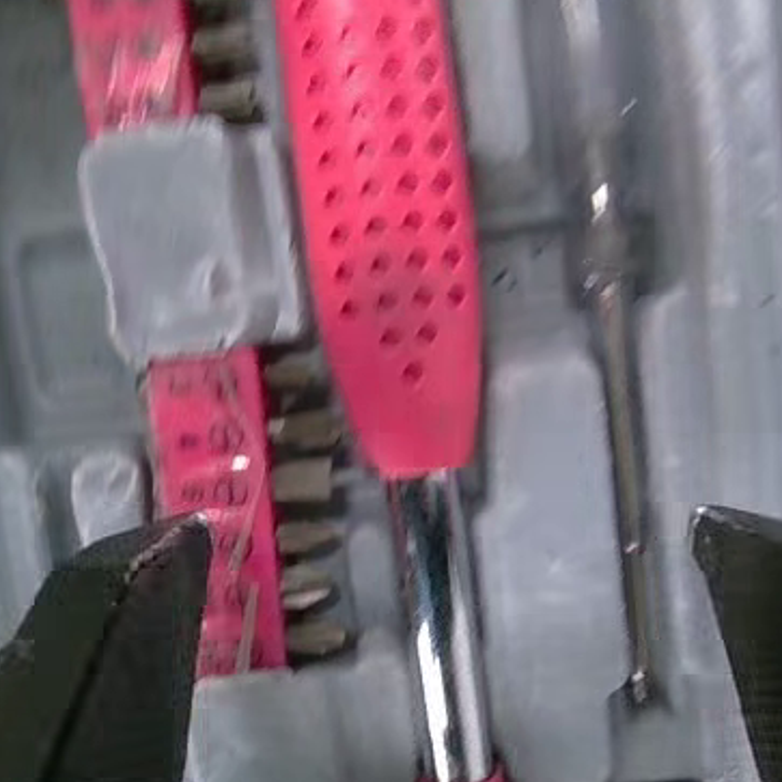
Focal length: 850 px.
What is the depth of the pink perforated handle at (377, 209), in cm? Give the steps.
Real size: about 2.2 cm
Endpoints: (304, 219), (469, 197)
Size in pixels = sqrt((469 - 304)^2 + (219 - 197)^2) = 166 px
Distance from the camera = focal length * real size / size in pixels = 850 * 2.2 / 166 = 11.3 cm
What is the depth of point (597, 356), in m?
0.11
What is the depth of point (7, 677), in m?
0.07
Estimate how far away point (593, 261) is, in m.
0.11
